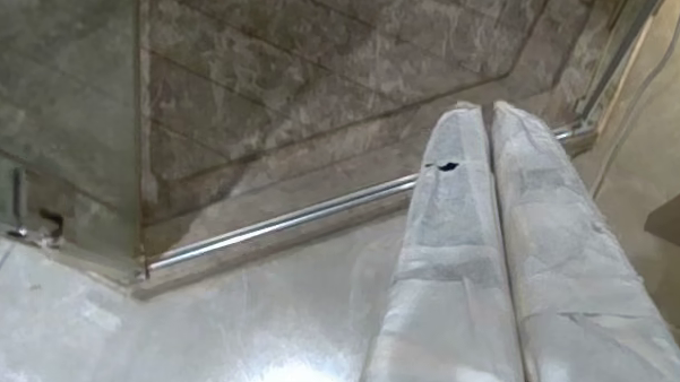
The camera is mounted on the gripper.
[request] Please tell me the depth of point (224, 297) as seen from the camera. Tell me briefly.
[reply] Estimated at 0.915 meters.
[request] What distance is point (294, 236) from the camera at? Tell me briefly.
[reply] 0.902 meters or so.
[request] Determine the distance from point (96, 332) to point (1, 312). Tell me briefly.
[reply] About 0.122 meters, straight-line.
[request] Compute the depth of point (351, 12) in camera coordinates. Tell me briefly.
[reply] Maybe 0.968 meters.
[request] How far does point (96, 332) lie from the point of view of this shot? Tell me briefly.
[reply] Roughly 0.924 meters.
[request] Using depth, how far is point (294, 236) from point (351, 12)? Tell me briefly.
[reply] It comes to 0.305 meters.
[request] From this vantage point, how far off is point (1, 312)? Tell me briefly.
[reply] Its depth is about 0.946 meters.
